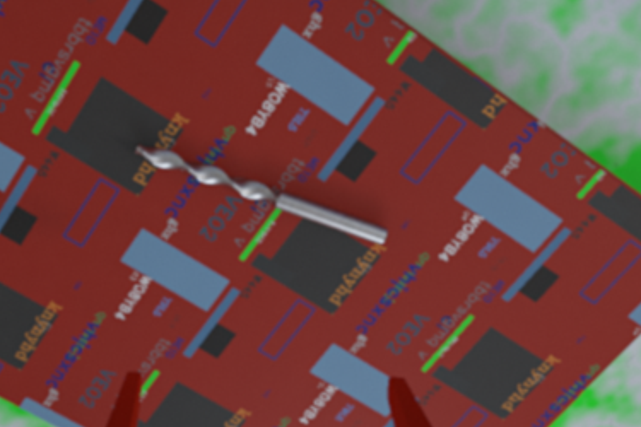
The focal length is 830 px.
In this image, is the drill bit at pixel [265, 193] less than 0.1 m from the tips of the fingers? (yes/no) Yes
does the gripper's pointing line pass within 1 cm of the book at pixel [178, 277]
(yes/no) No
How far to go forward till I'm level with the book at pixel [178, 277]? 5.1 cm
